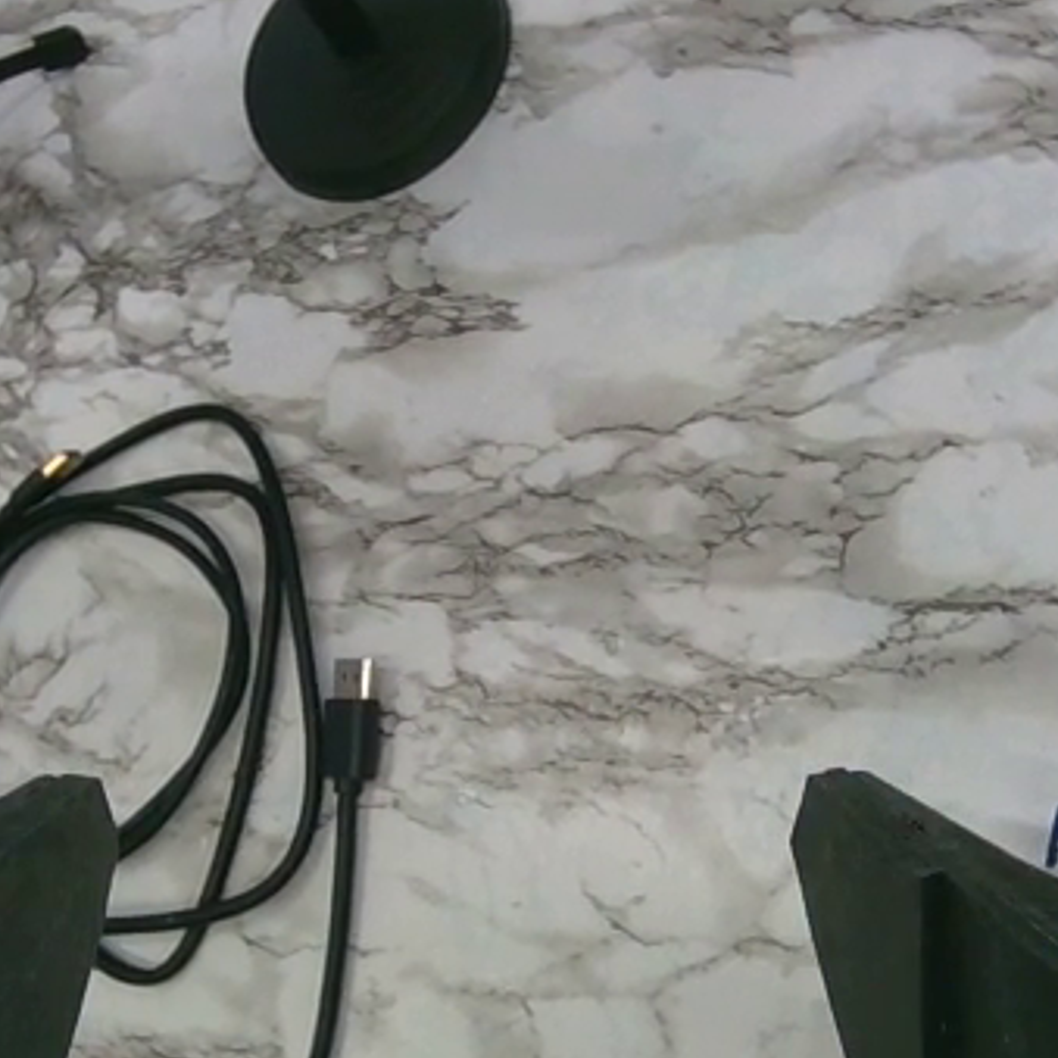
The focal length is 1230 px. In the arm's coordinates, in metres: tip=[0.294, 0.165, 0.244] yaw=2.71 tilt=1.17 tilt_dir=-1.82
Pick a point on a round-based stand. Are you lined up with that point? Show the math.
Round-based stand: at (351, 126)
Going straight down, the gripper lands at: (793, 896)
Error right in the image ≈ -0.138 m
Error up in the image ≈ 0.283 m
Image right, in the arm's axes = (cos(yaw), sin(yaw)) = (cos(2.71), sin(2.71)) = (-0.908, 0.418)
Image up, in the arm's axes = (-sin(yaw), cos(yaw)) = (-0.418, -0.908)
Move = error right × image right + error up × image up = -0.138 × (-0.908, 0.418) + 0.283 × (-0.418, -0.908) = (0.007, -0.315) m
New position = tip + move = (0.294, 0.165) + (0.007, -0.315) = (0.301, -0.150) m
Length of the move = √(0.007² + (-0.315)²) = 0.315 m
Lined up (within 0.02 m)? 0.315 ≥ 0.02, so no
